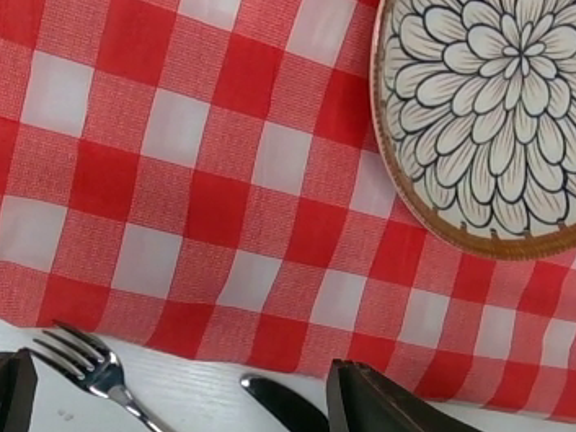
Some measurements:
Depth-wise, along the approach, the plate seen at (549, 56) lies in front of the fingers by 22.8 cm.
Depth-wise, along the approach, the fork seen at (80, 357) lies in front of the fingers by 10.7 cm.
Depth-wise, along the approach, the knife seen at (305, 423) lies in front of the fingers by 10.7 cm.
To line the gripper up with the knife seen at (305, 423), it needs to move 6.8 cm to the right.
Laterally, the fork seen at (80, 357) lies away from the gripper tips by 5.8 cm to the left.
